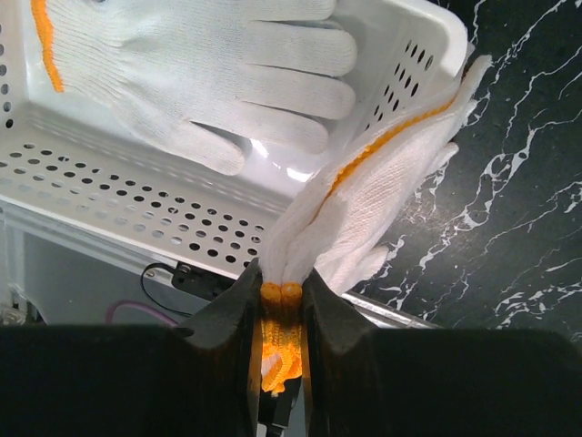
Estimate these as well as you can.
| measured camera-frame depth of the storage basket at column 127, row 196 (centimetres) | 30 |
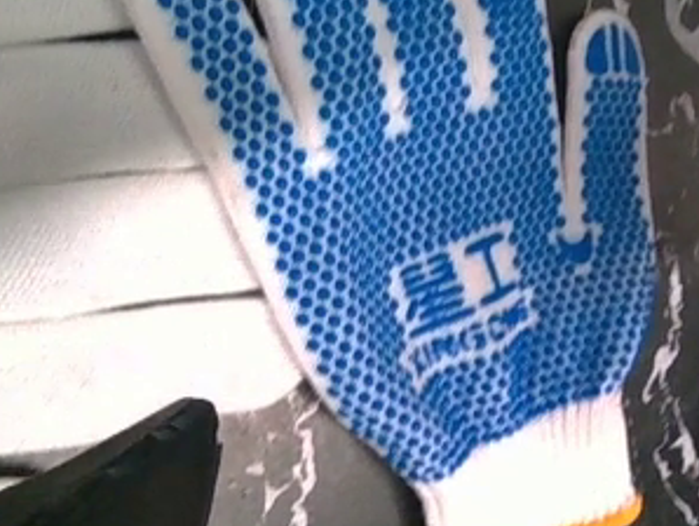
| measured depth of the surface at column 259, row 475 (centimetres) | 23 |
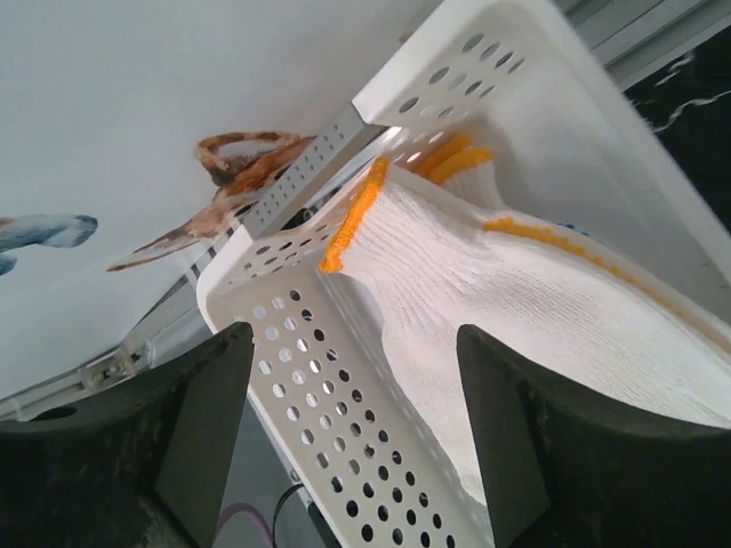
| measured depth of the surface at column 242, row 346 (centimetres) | 13 |
